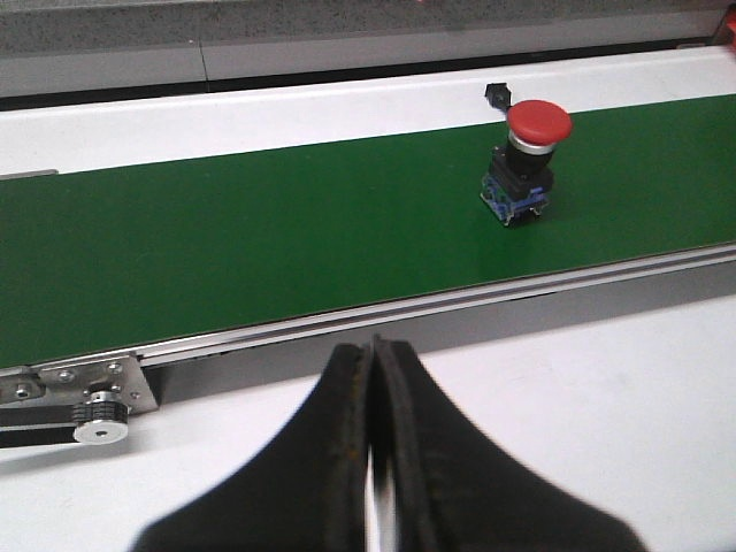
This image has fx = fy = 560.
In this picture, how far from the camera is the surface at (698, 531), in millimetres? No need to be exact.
The camera is 324 mm from the surface at (698, 531).

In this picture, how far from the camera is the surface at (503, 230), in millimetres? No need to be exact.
The camera is 372 mm from the surface at (503, 230).

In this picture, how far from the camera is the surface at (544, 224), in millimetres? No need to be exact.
The camera is 377 mm from the surface at (544, 224).

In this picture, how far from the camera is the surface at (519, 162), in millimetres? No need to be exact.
The camera is 336 mm from the surface at (519, 162).

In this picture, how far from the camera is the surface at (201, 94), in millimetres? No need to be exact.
The camera is 569 mm from the surface at (201, 94).

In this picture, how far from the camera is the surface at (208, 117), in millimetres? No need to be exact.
The camera is 547 mm from the surface at (208, 117).

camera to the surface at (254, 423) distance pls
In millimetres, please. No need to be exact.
It's roughly 353 mm from the lens.

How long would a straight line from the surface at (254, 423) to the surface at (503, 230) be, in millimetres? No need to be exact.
Roughly 202 mm.

